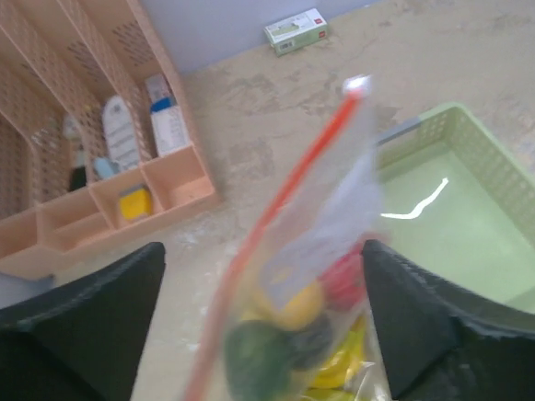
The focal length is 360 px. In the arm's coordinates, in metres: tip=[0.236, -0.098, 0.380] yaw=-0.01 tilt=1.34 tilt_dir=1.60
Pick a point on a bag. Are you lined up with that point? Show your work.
Bag: at (289, 337)
Going straight down, the gripper lands at: (306, 318)
Gap right in the picture ≈ -0.017 m
Gap up in the picture ≈ -0.014 m
Picture right, in the arm's axes = (cos(yaw), sin(yaw)) = (cos(-0.01), sin(-0.01)) = (1.000, -0.010)
Picture up, in the arm's axes = (-sin(yaw), cos(yaw)) = (0.010, 1.000)
Move = gap right * picture right + gap up * picture up = -0.017 * (1.000, -0.010) + (-0.014) * (0.010, 1.000) = (-0.017, -0.014) m
New position = tip + move = (0.236, -0.098) + (-0.017, -0.014) = (0.219, -0.112) m
Length of the move = sqrt((-0.017)^2 + (-0.014)^2) = 0.022 m
Lined up (within 0.02 m)? 0.022 >= 0.02, so no
